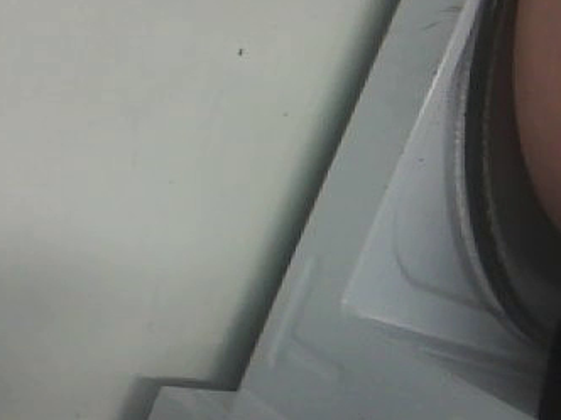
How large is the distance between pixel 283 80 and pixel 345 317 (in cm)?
9.7

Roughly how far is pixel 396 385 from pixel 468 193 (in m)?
0.106

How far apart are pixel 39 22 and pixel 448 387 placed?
14.9 centimetres

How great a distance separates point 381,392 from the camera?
22.8 centimetres

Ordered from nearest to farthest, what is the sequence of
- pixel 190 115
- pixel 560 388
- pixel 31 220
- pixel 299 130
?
pixel 560 388, pixel 31 220, pixel 190 115, pixel 299 130

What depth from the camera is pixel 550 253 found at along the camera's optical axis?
0.348 meters

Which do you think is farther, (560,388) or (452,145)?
(452,145)

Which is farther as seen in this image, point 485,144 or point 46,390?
point 485,144

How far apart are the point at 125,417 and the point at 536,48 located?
187 millimetres

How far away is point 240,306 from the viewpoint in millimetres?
318

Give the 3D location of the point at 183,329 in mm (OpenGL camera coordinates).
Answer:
(-35, -43, -304)

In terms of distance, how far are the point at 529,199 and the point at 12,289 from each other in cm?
19.4

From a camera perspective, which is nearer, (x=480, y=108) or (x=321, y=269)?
(x=321, y=269)

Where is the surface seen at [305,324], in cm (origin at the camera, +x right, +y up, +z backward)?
(0.7, -3.4, -25.6)

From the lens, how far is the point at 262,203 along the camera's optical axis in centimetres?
31.1

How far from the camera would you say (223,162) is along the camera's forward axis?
11.63 inches

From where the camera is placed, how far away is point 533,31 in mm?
279

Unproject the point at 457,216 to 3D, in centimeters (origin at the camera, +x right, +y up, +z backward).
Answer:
(6.3, -0.2, -31.1)

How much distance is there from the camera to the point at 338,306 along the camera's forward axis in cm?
25.1

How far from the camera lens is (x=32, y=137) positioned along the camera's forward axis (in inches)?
9.66

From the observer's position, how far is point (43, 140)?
248 millimetres

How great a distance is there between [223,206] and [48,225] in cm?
6.8

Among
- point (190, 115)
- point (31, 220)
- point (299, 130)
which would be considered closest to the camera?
point (31, 220)
